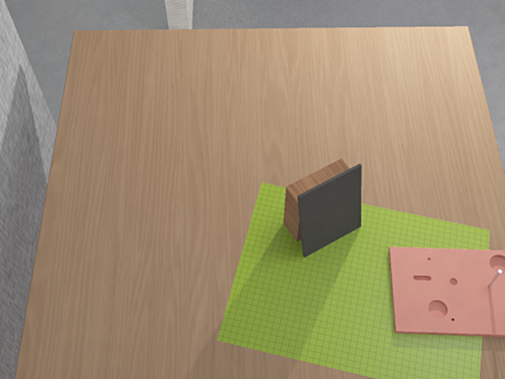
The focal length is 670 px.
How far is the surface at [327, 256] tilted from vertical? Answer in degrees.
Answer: around 90°
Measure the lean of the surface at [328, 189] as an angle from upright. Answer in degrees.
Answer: around 13°
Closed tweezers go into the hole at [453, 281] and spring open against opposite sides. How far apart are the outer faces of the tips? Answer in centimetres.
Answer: around 1 cm
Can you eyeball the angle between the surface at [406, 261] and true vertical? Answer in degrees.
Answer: around 90°
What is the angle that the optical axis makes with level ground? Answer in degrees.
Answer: around 58°
